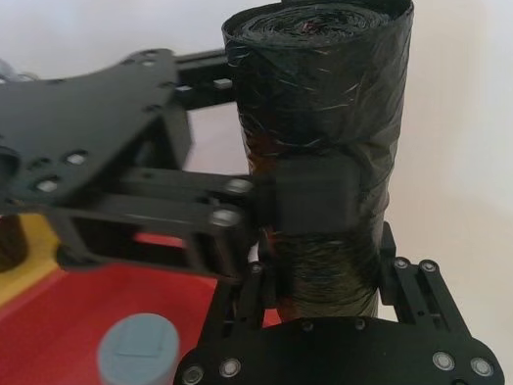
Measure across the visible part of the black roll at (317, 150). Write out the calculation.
Actual size ≈ 4.4 cm
Edge pixels: (244, 143), (393, 158)
Apparent size = √((393 − 244)² + (158 − 143)²) = 150 px
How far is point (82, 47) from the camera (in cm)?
30.3
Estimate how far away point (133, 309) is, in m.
0.34
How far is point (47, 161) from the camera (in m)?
0.09
